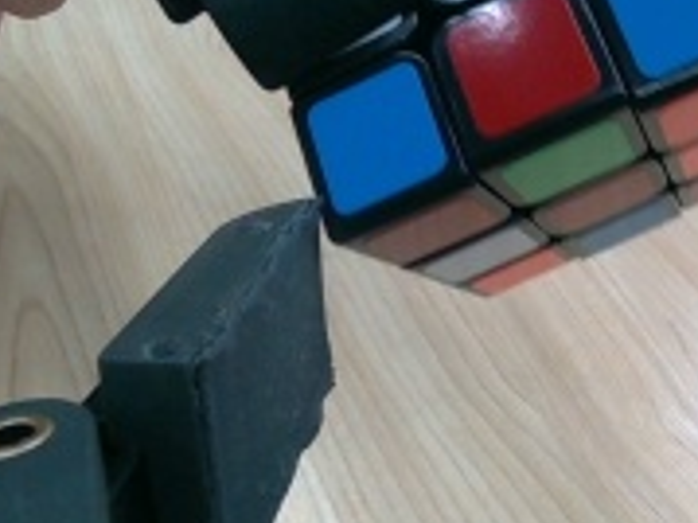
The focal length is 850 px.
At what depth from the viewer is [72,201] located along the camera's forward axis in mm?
271

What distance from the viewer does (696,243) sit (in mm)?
396

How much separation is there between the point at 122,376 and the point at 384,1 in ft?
0.165

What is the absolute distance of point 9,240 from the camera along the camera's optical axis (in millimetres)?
249

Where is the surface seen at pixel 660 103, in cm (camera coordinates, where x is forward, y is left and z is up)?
(8.6, -3.4, 1.7)

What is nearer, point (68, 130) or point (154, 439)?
point (154, 439)

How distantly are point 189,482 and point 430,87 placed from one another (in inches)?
1.95

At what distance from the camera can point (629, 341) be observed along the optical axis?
11.94 inches

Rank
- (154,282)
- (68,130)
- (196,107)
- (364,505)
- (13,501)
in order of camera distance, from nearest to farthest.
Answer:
(13,501) → (364,505) → (154,282) → (68,130) → (196,107)

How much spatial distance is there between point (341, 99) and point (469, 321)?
0.191 metres

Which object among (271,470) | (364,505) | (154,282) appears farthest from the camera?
(154,282)

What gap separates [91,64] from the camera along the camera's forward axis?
344mm

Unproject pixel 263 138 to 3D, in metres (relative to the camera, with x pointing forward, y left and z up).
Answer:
(0.340, 0.031, 0.048)

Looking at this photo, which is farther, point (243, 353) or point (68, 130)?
point (68, 130)

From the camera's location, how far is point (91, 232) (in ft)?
0.862

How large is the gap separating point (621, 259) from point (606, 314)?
5.2 cm

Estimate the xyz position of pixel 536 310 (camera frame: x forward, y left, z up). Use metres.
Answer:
(0.302, -0.068, -0.018)

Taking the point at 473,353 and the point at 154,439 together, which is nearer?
the point at 154,439

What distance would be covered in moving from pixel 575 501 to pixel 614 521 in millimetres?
12

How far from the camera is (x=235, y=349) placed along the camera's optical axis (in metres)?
0.075

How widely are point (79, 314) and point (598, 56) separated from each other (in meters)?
0.177

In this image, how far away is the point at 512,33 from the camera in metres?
0.093

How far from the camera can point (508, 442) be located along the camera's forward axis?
241 mm
